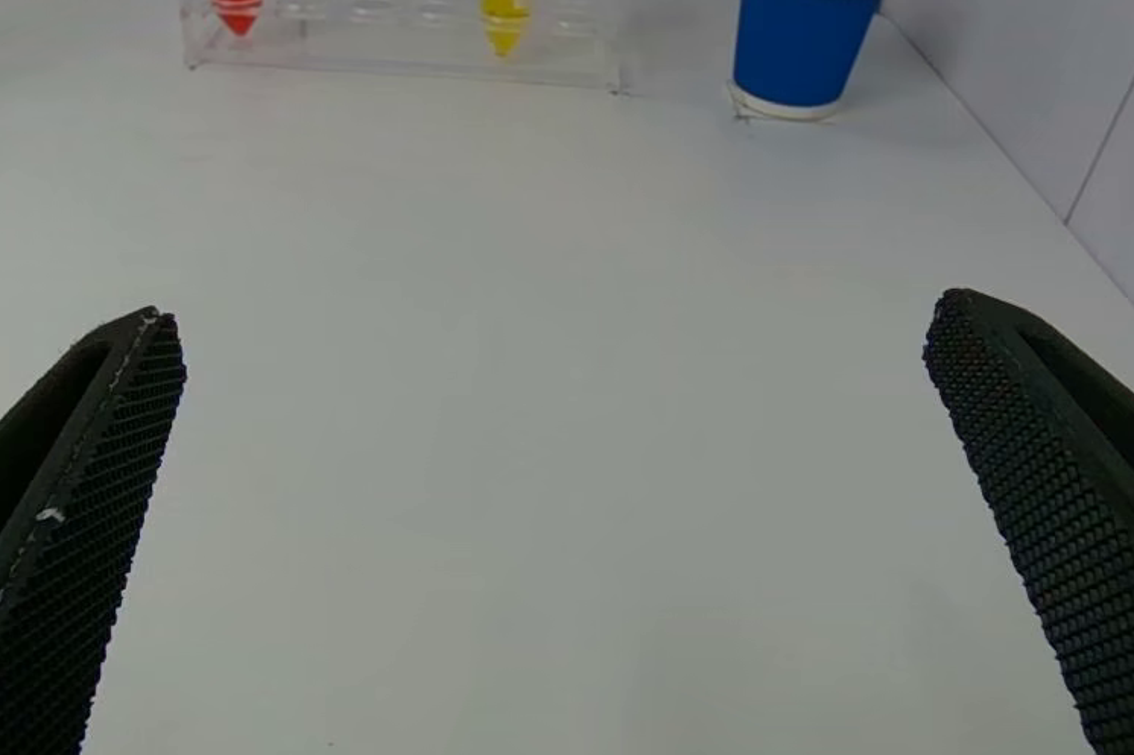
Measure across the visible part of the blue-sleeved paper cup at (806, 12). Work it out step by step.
Physical span ≈ 6.2 cm
Edge pixels: (740, 5), (870, 19)
Span in pixels = √((870 − 740)² + (19 − 5)²) = 131 px
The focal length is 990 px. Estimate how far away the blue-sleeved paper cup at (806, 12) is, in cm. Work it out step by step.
Distance = focal length × physical span / span in pixels = 990 × 6.2 / 131 = 46.9 cm
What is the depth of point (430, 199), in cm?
42.7
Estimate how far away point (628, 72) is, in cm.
55.5
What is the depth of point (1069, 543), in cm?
9.4
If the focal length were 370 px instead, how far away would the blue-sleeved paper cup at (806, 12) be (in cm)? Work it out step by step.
Distance = focal length × physical span / span in pixels = 370 × 6.2 / 131 = 17.5 cm
